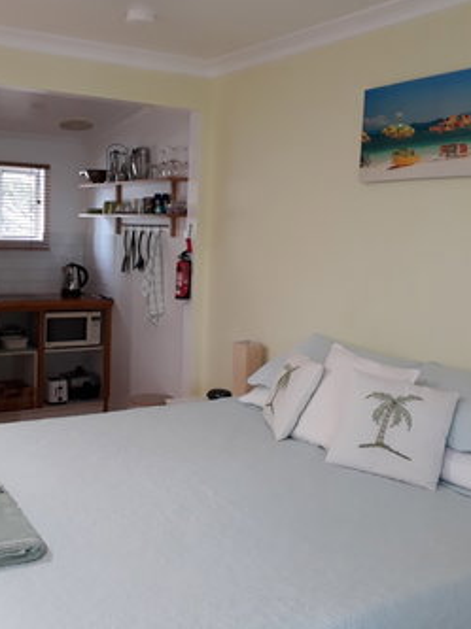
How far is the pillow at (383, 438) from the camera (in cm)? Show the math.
Endpoints: (337, 417), (446, 445)
Actual size ~ 38.0 cm
Apparent size = sqrt((446 - 337)**2 + (445 - 417)**2) = 113 px
Focal length ~ 710 px
Distance from the camera = focal length * actual size / apparent size = 710 * 38.0 / 113 = 238.8 cm
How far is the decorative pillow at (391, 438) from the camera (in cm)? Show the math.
Endpoints: (336, 418), (446, 446)
Actual size ~ 38.3 cm
Apparent size = sqrt((446 - 336)**2 + (446 - 418)**2) = 114 px
Distance from the camera = focal length * actual size / apparent size = 710 * 38.3 / 114 = 238.5 cm
